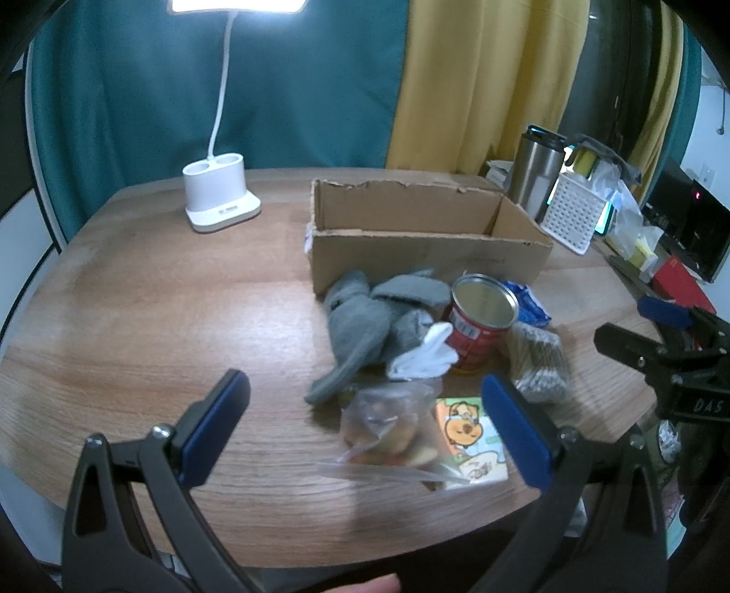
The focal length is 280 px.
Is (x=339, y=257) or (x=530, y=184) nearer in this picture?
(x=339, y=257)

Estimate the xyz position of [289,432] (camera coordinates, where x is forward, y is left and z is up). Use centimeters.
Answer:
(16.6, 5.0, -9.1)

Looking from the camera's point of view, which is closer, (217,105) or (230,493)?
(230,493)

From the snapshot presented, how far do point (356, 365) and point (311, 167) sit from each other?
46.9 centimetres

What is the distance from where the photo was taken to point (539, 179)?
37.7 centimetres

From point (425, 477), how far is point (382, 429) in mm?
36

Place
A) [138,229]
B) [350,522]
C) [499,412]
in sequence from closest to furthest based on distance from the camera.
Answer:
1. [499,412]
2. [350,522]
3. [138,229]

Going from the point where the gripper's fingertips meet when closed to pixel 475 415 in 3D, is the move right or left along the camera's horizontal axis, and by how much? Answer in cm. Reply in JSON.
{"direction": "right", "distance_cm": 7.3}

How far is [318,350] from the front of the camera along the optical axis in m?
0.217

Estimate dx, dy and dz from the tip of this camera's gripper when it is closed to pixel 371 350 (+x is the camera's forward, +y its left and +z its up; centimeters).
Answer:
(4.0, -0.5, 0.1)

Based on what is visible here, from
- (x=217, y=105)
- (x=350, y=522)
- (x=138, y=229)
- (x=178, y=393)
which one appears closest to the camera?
(x=350, y=522)

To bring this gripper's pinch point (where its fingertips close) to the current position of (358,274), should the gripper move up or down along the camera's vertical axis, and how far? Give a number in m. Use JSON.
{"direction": "up", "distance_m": 0.052}

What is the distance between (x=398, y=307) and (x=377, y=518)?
143 millimetres

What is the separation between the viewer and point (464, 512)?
13.3 centimetres

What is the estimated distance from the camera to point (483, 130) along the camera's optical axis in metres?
0.519

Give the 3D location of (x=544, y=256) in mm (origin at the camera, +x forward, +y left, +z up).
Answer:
(261, -200, 43)

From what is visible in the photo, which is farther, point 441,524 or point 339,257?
point 339,257

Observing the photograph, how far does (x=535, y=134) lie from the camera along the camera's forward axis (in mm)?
350

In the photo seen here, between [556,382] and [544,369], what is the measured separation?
0.051ft

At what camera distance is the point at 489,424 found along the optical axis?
0.511ft

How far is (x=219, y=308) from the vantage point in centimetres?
23.4

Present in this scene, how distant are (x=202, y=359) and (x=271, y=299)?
8.6 centimetres

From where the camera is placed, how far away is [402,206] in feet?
1.081

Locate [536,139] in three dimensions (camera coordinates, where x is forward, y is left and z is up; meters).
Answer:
(0.341, -0.282, 0.255)

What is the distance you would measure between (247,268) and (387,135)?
1.316ft

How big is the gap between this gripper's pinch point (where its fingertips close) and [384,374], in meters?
0.057

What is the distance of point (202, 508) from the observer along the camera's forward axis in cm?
11.5
